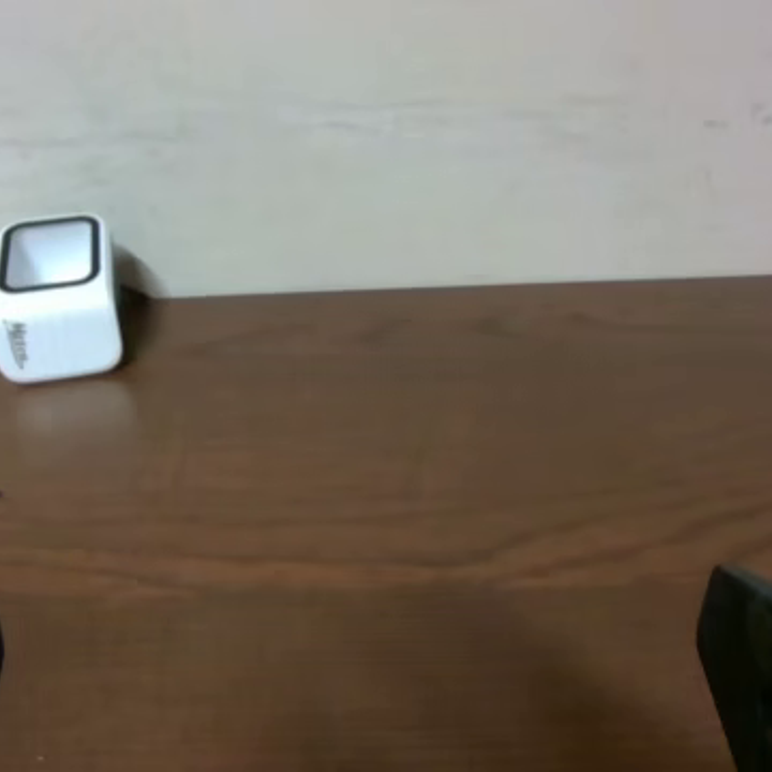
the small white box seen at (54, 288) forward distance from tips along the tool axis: 38.6 centimetres
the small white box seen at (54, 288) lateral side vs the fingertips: left
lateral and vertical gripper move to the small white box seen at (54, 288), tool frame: left 19.6 centimetres, then down 6.7 centimetres
